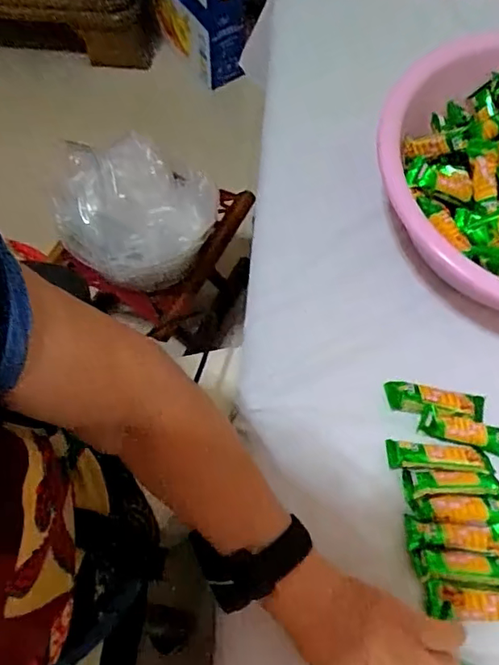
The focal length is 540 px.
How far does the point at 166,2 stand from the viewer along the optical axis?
1210 mm

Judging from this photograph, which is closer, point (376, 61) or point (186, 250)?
point (186, 250)

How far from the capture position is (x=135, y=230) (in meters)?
0.757

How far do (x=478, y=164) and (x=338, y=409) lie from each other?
0.275 metres

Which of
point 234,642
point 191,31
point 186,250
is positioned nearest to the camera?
point 234,642

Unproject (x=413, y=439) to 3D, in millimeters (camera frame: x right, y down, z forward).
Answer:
(153, 101, 509)

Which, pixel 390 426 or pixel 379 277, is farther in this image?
pixel 379 277

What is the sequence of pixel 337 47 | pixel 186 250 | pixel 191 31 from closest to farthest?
pixel 186 250 → pixel 337 47 → pixel 191 31

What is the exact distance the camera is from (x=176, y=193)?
0.793 m

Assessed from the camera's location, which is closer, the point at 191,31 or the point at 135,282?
the point at 135,282

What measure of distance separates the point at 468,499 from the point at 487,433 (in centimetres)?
6.4

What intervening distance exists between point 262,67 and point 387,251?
1.918 feet

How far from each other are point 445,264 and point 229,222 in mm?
467

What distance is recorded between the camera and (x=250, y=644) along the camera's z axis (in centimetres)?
46.4

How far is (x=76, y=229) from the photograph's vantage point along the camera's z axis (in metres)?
0.751

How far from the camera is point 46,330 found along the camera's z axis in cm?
28.8

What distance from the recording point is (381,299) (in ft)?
1.907

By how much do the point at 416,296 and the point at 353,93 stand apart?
492 mm

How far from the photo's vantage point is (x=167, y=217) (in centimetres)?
75.2

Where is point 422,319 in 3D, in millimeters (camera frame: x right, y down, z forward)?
(178, -13, 561)

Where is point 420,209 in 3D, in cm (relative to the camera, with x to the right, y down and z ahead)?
(15.6, -11.2, 49.5)

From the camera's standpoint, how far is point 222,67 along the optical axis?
1.324m

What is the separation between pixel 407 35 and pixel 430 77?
0.296 m
